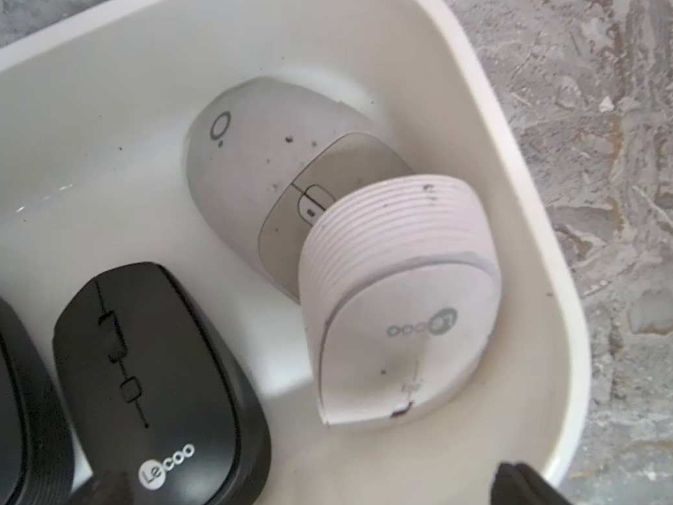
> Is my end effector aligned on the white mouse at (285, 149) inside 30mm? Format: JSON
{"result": false}
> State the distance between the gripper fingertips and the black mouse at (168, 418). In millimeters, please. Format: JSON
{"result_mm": 72}
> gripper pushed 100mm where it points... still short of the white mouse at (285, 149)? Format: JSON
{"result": false}
